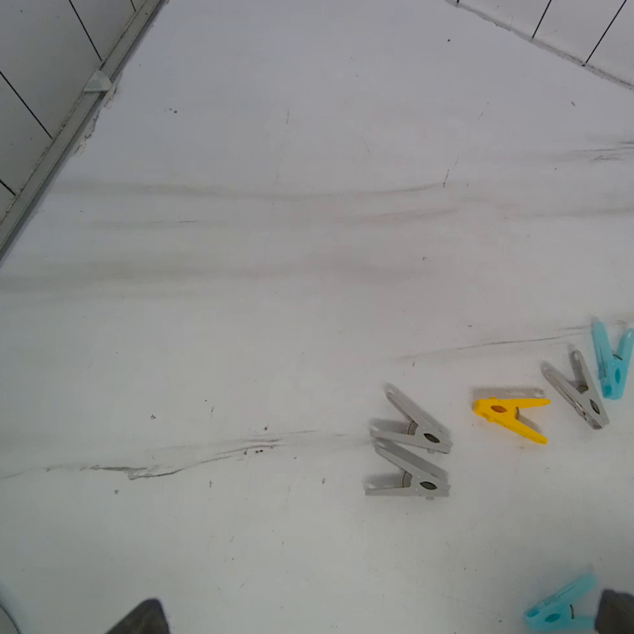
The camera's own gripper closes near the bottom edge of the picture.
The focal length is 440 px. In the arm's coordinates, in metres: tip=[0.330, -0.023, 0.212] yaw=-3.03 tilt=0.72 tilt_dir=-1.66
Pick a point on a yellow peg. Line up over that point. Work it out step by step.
Yellow peg: pixel (498, 410)
Spot straight below the gripper: (318, 523)
Error right in the picture ≈ 0.127 m
Error up in the picture ≈ 0.070 m
Picture right, in the arm's axes = (cos(yaw), sin(yaw)) = (cos(-3.03), sin(-3.03)) = (-0.994, -0.111)
Picture up, in the arm's axes = (-sin(yaw), cos(yaw)) = (0.111, -0.994)
Move = error right × picture right + error up × picture up = 0.127 × (-0.994, -0.111) + 0.070 × (0.111, -0.994) = (-0.118, -0.084) m
Goal = tip + move = (0.330, -0.023) + (-0.118, -0.084) = (0.212, -0.107) m
Distance to move = √((-0.118)² + (-0.084)²) = 0.145 m
Lined up before the move (within 0.02 m)? 0.145 ≥ 0.02, so no
